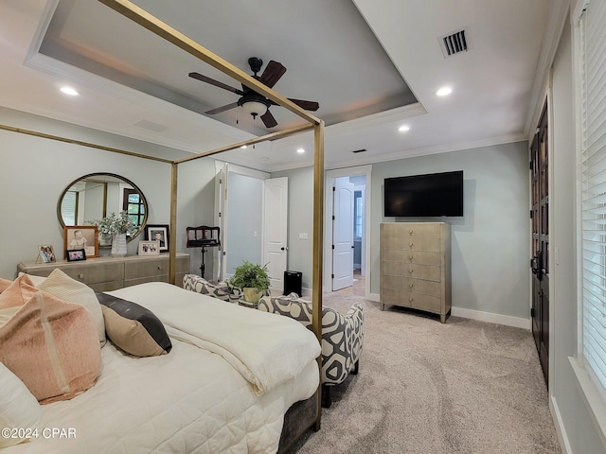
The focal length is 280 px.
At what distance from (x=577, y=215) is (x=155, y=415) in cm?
197

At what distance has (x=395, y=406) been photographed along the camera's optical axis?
1.93 meters

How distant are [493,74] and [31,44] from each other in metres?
3.49

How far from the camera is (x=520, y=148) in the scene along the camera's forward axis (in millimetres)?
3525

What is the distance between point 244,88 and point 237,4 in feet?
2.19

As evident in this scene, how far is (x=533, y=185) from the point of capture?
316 cm

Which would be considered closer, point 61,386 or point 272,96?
point 61,386

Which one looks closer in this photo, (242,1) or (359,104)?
(242,1)

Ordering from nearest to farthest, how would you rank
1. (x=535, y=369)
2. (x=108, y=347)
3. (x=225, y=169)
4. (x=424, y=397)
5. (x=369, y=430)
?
(x=108, y=347), (x=369, y=430), (x=424, y=397), (x=535, y=369), (x=225, y=169)

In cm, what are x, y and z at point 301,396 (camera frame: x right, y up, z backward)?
(-1, -91, -147)

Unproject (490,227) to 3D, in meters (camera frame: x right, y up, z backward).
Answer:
(2.53, -0.01, -3.71)

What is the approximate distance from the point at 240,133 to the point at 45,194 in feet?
7.49

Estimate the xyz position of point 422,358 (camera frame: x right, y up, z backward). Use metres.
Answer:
(1.14, -1.26, -2.62)

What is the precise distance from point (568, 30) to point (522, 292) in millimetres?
3088

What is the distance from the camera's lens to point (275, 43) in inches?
90.7

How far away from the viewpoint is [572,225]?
1.41 meters

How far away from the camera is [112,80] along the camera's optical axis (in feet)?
8.52

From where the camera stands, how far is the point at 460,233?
3.91 metres

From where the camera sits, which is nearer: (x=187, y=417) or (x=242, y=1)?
(x=187, y=417)

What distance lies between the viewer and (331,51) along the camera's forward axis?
2.39 m

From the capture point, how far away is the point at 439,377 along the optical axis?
230cm

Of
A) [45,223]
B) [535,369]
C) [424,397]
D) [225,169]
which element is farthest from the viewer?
[225,169]

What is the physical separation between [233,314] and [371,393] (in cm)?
124
